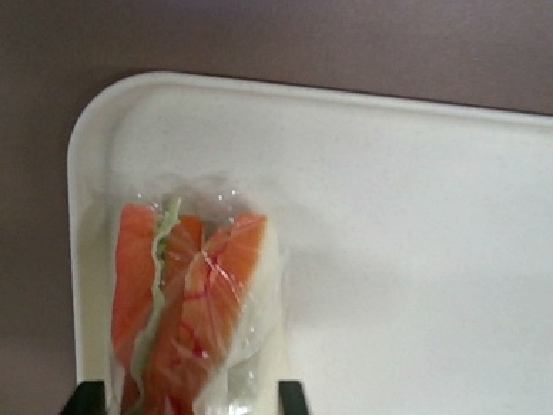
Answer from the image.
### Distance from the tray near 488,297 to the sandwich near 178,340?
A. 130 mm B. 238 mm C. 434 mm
A. 130 mm

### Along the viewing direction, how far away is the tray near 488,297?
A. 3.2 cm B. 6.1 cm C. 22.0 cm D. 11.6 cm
C. 22.0 cm

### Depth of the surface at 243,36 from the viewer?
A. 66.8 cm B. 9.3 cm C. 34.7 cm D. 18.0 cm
D. 18.0 cm

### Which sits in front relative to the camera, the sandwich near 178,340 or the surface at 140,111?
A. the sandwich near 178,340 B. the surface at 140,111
A. the sandwich near 178,340

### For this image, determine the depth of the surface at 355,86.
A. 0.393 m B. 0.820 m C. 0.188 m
C. 0.188 m

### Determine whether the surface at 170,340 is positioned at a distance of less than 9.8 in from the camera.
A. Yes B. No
A. Yes

